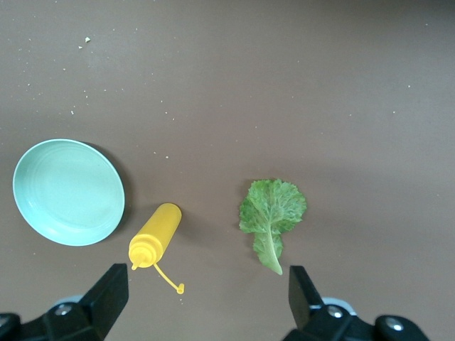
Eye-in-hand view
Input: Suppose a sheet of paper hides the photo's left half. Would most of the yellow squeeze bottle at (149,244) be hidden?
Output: yes
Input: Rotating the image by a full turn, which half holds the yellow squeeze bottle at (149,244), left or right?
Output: left
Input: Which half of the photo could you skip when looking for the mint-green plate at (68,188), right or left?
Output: right
